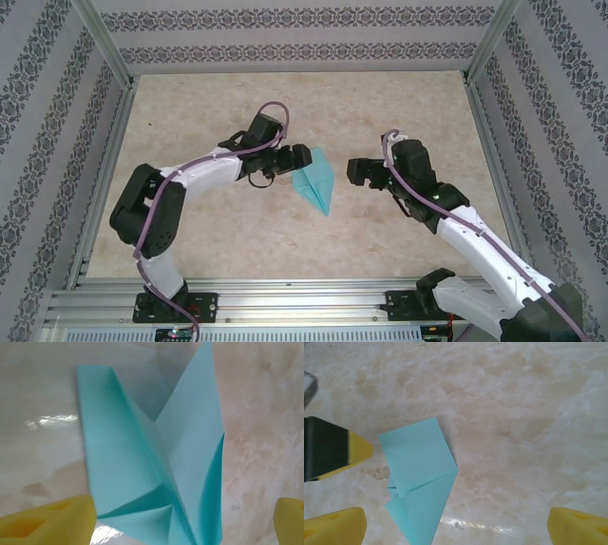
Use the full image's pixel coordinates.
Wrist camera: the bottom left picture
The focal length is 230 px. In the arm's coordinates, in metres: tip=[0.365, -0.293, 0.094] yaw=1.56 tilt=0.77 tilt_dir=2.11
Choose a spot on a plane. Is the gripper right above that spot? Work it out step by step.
Plane: pixel (176, 457)
Going straight down, the gripper lands at: (110, 467)
Gap right in the picture: about 0.049 m
Gap up in the picture: about 0.001 m
Picture right, in the arm's axes = (cos(yaw), sin(yaw)) = (cos(1.56), sin(1.56)) = (0.011, 1.000)
Picture up, in the arm's axes = (-sin(yaw), cos(yaw)) = (-1.000, 0.011)
Move = gap right * picture right + gap up * picture up = 0.049 * (0.011, 1.000) + 0.001 * (-1.000, 0.011) = (0.000, 0.049) m
Target = tip + move = (0.365, -0.293) + (0.000, 0.049) = (0.365, -0.244) m
Distance to move = sqrt(0.000^2 + 0.049^2) = 0.049 m
Lined up (within 0.02 m)? 0.049 >= 0.02, so no
